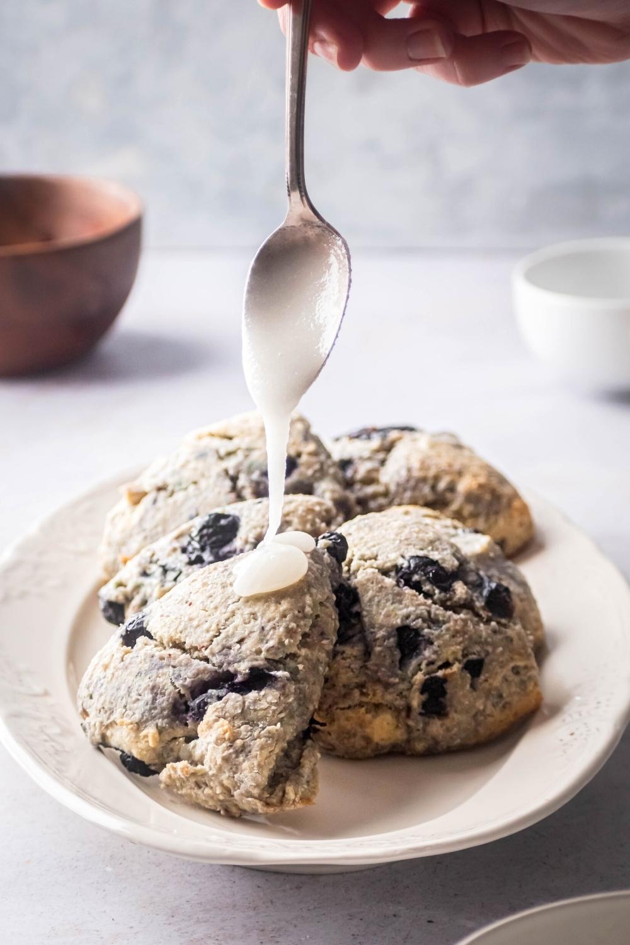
Query: What's the length of the vector from pixel (x=595, y=704) to the blueberry scone located at (x=219, y=690)? (in cm) Number only.
Result: 11.2
Query: Check which of pixel (x=22, y=624) and pixel (x=203, y=688) is farther from the camera.
Result: pixel (x=22, y=624)
Query: Distance of the blueberry scone located at (x=219, y=690) from the lens? (in cm) Number only.
Result: 42.8
Query: For this image, determine the depth of pixel (x=183, y=659). (in cm) Number only.
Result: 43.4
Query: How far apart are pixel (x=203, y=688) and pixel (x=22, y=624) in real space, point to point? (in cm) Number only.
Result: 9.4
Query: How far is pixel (x=595, y=704) from me, looking through this camera? (in cm) Number only.
Result: 45.0
